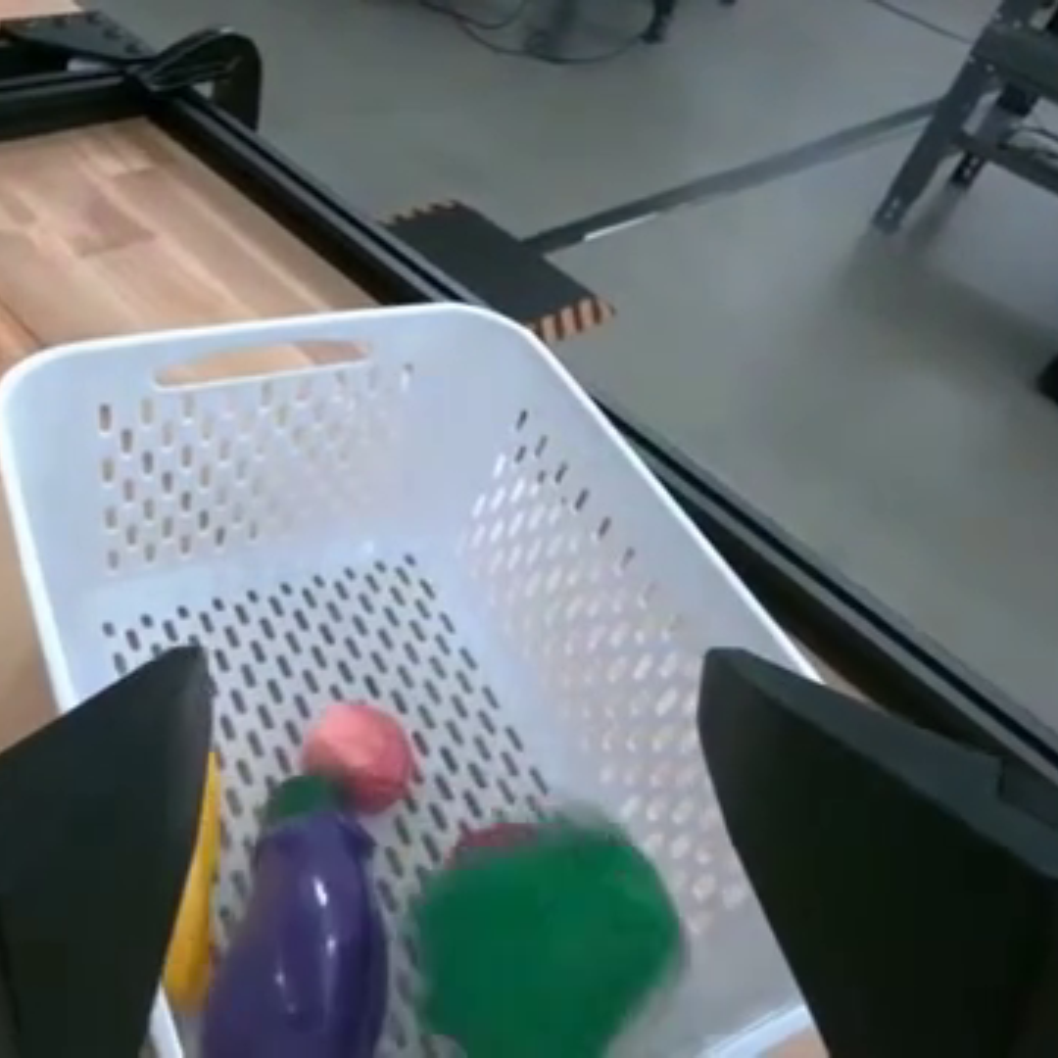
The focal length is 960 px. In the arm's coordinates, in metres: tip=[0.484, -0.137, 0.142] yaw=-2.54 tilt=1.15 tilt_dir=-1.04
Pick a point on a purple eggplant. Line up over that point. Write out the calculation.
Purple eggplant: at (310, 918)
Going straight down, the gripper lands at: (357, 1003)
Offset right in the picture ~ -0.010 m
Offset up in the picture ~ 0.014 m
Picture right, in the arm's axes = (cos(yaw), sin(yaw)) = (cos(-2.54), sin(-2.54)) = (-0.824, -0.566)
Picture up, in the arm's axes = (-sin(yaw), cos(yaw)) = (0.566, -0.824)
Move = offset right * picture right + offset up * picture up = -0.010 * (-0.824, -0.566) + 0.014 * (0.566, -0.824) = (0.016, -0.006) m
Goal = tip + move = (0.484, -0.137) + (0.016, -0.006) = (0.500, -0.143) m
Distance to move = sqrt(0.016**2 + (-0.006)**2) = 0.017 m
Lined up before the move (within 0.02 m)? 0.017 < 0.02, so yes
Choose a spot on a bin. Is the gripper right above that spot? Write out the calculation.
Bin: at (310, 351)
Going straight down, the gripper lands at: (357, 1003)
Offset right in the picture ~ -0.023 m
Offset up in the picture ~ 0.154 m
Picture right, in the arm's axes = (cos(yaw), sin(yaw)) = (cos(-2.54), sin(-2.54)) = (-0.824, -0.566)
Picture up, in the arm's axes = (-sin(yaw), cos(yaw)) = (0.566, -0.824)
Move = offset right * picture right + offset up * picture up = -0.023 * (-0.824, -0.566) + 0.154 * (0.566, -0.824) = (0.106, -0.114) m
Goal = tip + move = (0.484, -0.137) + (0.106, -0.114) = (0.590, -0.251) m
Distance to move = sqrt(0.106**2 + (-0.114)**2) = 0.156 m
Lined up (within 0.02 m)? 0.156 >= 0.02, so no
